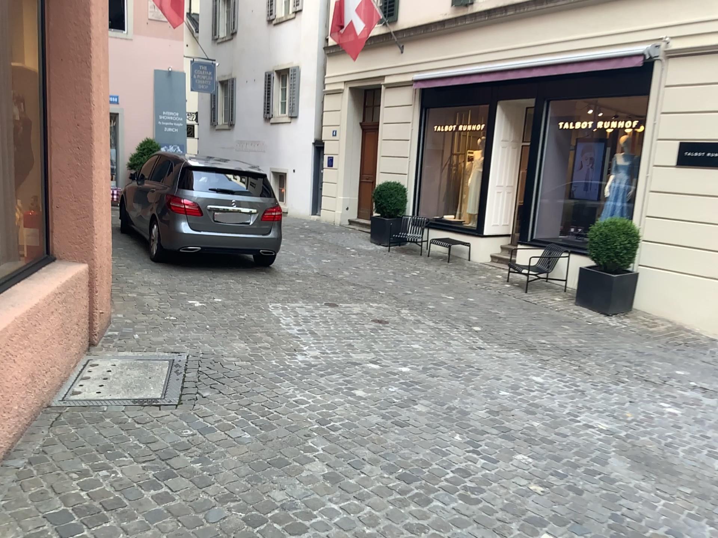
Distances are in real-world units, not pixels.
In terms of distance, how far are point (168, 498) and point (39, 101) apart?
3097mm

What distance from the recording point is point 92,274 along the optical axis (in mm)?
4574

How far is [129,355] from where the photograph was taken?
4.42 m

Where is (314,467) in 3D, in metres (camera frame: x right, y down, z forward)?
(-0.19, 0.98, 2.96)

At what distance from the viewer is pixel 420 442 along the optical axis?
343 centimetres

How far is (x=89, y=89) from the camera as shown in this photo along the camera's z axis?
4277 millimetres

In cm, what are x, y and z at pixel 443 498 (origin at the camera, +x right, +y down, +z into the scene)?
(42, 108, 282)

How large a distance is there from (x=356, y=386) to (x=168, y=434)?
147 cm

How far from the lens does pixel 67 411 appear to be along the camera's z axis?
3379 mm

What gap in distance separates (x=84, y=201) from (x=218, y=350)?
1494 millimetres

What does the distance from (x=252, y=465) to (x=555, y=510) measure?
57.9 inches

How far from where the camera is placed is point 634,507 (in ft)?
9.88

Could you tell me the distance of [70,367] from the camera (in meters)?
3.96

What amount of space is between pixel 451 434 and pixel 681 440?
1757mm

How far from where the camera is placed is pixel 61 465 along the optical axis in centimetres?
276

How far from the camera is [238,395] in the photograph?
3.84 m

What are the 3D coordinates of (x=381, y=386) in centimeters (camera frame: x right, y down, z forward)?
(20, 85, 434)
